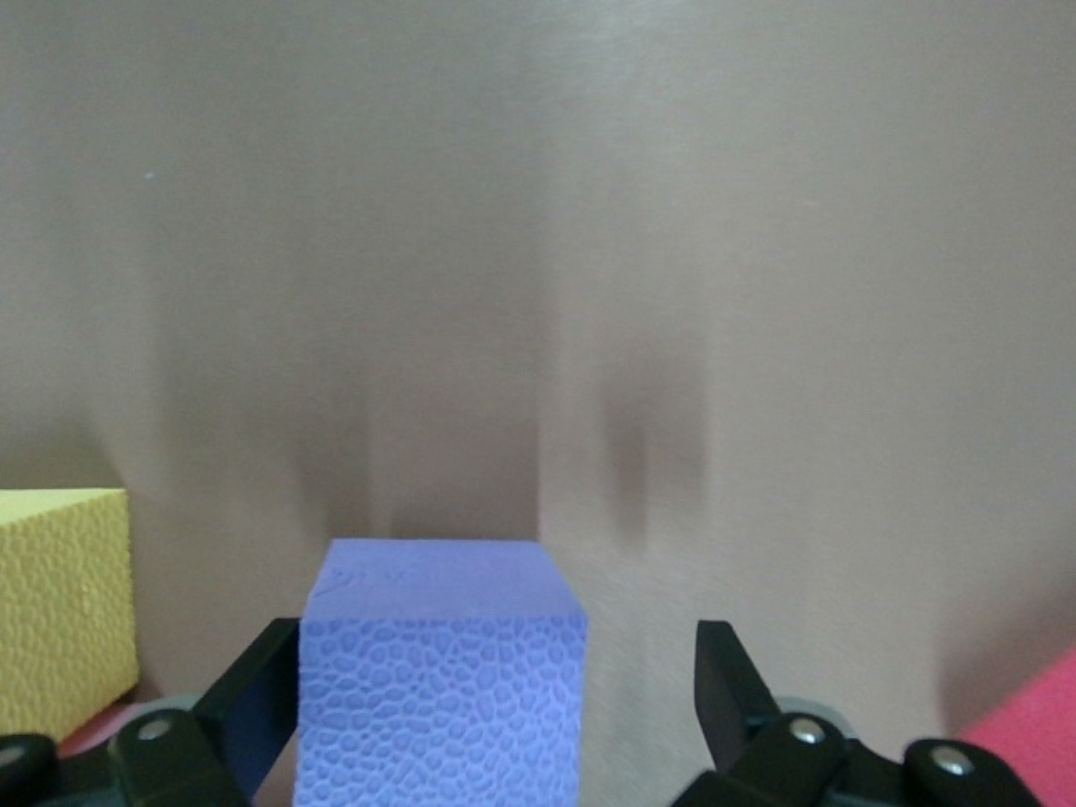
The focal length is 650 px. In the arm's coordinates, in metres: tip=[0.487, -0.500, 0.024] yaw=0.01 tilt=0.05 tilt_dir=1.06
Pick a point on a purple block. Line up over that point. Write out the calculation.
Purple block: at (443, 671)
Going straight down, the gripper lands at: (502, 657)
Error right in the image: about -0.010 m
Error up in the image: about 0.015 m (measured in the arm's xy plane; from this camera angle, the point appears below the landing spot)
Image right, in the arm's axes = (cos(yaw), sin(yaw)) = (cos(0.01), sin(0.01)) = (1.000, 0.010)
Image up, in the arm's axes = (-sin(yaw), cos(yaw)) = (-0.010, 1.000)
Move = error right * image right + error up * image up = -0.010 * (1.000, 0.010) + 0.015 * (-0.010, 1.000) = (-0.010, 0.015) m
New position = tip + move = (0.487, -0.500) + (-0.010, 0.015) = (0.477, -0.485) m
Length of the move = sqrt((-0.010)^2 + 0.015^2) = 0.018 m
Lined up before the move (within 0.02 m)? 0.018 < 0.02, so yes
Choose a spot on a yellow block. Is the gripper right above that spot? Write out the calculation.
Yellow block: at (59, 607)
Going straight down, the gripper lands at: (502, 657)
Error right in the image: about -0.115 m
Error up in the image: about 0.014 m
Image right, in the arm's axes = (cos(yaw), sin(yaw)) = (cos(0.01), sin(0.01)) = (1.000, 0.010)
Image up, in the arm's axes = (-sin(yaw), cos(yaw)) = (-0.010, 1.000)
Move = error right * image right + error up * image up = -0.115 * (1.000, 0.010) + 0.014 * (-0.010, 1.000) = (-0.115, 0.013) m
New position = tip + move = (0.487, -0.500) + (-0.115, 0.013) = (0.372, -0.487) m
Length of the move = sqrt((-0.115)^2 + 0.013^2) = 0.116 m
Lined up (within 0.02 m)? 0.116 >= 0.02, so no
